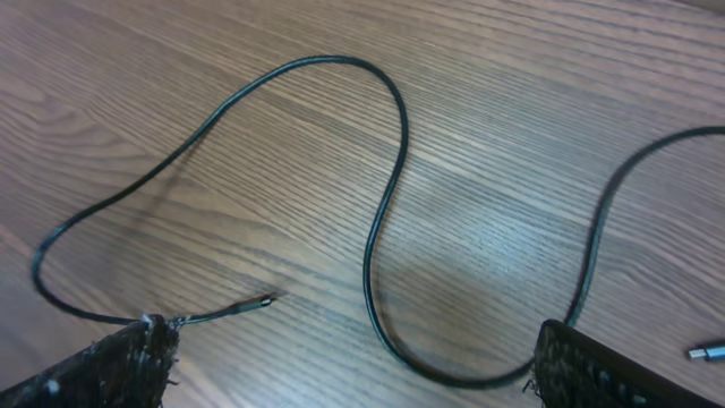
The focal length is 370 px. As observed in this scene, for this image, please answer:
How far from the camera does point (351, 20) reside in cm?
28.3

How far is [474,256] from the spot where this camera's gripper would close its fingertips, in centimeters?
16.8

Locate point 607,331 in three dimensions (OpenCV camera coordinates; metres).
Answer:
(0.152, 0.079, 0.222)

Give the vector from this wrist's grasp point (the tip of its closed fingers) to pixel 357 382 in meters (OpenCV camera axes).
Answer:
(-0.001, 0.088, 0.155)

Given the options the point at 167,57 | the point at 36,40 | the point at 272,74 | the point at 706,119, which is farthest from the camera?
the point at 36,40

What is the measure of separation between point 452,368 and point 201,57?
0.311 m

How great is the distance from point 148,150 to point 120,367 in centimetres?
28.0

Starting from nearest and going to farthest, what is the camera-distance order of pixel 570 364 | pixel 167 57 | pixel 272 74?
pixel 570 364 → pixel 272 74 → pixel 167 57

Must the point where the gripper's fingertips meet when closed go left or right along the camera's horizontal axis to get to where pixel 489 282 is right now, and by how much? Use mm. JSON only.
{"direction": "right", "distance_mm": 86}

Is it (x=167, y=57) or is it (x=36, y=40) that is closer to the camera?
(x=167, y=57)

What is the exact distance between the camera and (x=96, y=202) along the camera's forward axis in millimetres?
314

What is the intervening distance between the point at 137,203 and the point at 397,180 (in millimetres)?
217

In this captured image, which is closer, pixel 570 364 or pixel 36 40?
pixel 570 364

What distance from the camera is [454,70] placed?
0.261m

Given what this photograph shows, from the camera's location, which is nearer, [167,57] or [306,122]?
[306,122]

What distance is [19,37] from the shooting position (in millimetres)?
357

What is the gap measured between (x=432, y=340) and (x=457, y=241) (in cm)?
6.7

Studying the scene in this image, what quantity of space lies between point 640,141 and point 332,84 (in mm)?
211

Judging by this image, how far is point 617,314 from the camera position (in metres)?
0.222

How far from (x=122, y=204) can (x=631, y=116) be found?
386 mm

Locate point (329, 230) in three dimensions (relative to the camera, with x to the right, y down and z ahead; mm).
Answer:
(-22, 21, 267)

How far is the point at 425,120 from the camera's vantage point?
10.30 inches

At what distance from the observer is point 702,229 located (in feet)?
0.714

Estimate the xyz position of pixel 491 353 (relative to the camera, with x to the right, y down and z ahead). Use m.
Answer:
(0.085, 0.097, 0.235)

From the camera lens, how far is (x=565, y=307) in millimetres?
228

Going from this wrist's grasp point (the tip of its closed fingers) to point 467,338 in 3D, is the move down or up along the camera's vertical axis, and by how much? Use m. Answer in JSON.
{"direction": "down", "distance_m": 0.054}

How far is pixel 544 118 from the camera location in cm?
24.5
